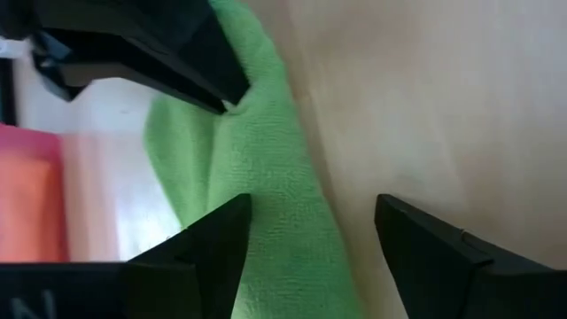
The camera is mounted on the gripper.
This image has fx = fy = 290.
tip-to-green towel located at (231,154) offset: left by 0.033m / up by 0.017m / forward by 0.019m
